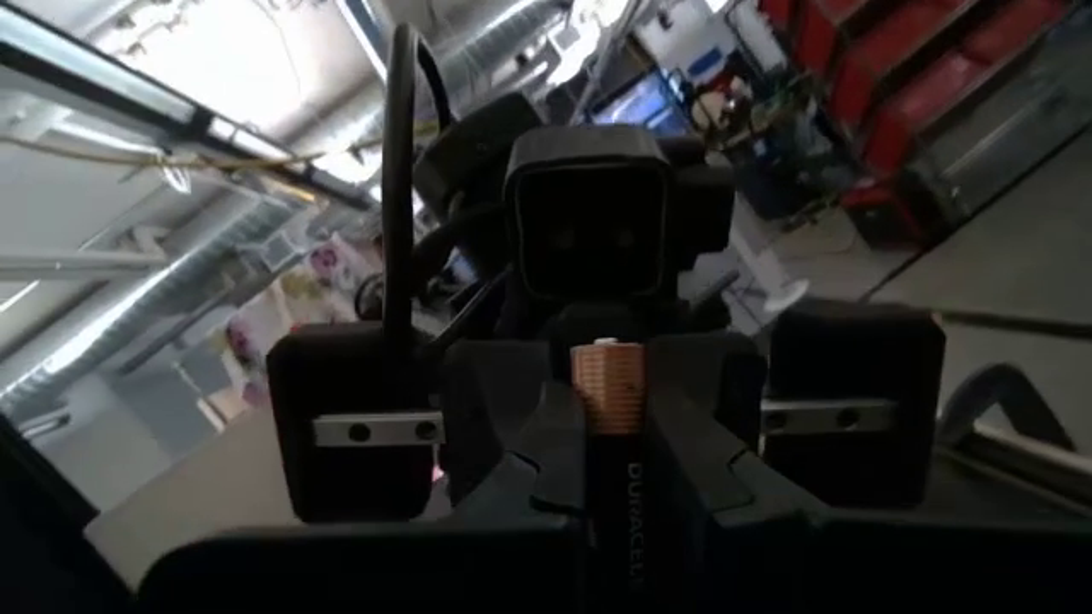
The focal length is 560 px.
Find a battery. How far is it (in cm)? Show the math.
Pixel: (601, 393)
Edges: (607, 338), (607, 434)
Span in pixels = 434 - 338 = 96 px
Real span ≈ 1.6 cm
Distance from the camera = focal length × real span / span in pixels = 560 × 1.6 / 96 = 9.3 cm
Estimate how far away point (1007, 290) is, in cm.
207.4
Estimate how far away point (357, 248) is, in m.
2.417
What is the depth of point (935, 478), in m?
0.494
